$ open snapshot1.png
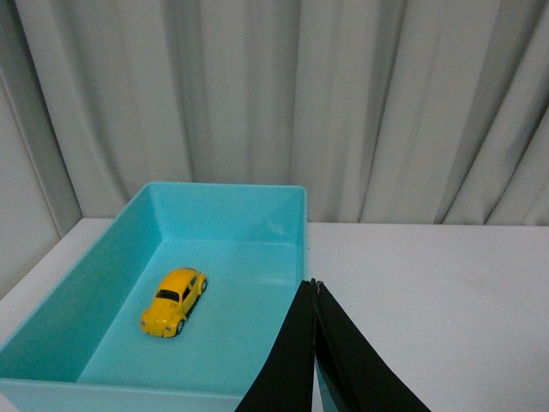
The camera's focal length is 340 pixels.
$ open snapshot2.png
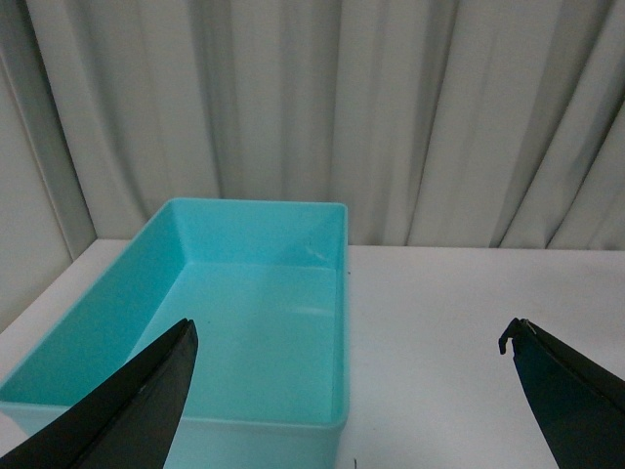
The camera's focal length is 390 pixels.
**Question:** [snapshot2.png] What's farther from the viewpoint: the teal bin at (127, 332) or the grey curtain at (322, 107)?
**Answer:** the grey curtain

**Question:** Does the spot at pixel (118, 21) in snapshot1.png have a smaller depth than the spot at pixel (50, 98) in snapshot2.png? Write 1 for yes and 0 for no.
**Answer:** 1

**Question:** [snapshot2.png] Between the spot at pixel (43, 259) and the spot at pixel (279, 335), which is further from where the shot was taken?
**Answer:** the spot at pixel (43, 259)

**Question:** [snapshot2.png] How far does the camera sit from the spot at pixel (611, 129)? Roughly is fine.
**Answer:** approx. 50 cm

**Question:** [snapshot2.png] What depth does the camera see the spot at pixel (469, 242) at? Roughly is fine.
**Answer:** approx. 61 cm

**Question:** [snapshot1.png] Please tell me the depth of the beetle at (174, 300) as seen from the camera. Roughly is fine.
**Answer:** approx. 39 cm

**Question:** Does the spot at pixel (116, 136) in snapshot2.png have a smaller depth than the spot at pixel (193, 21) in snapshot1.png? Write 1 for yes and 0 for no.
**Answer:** 0

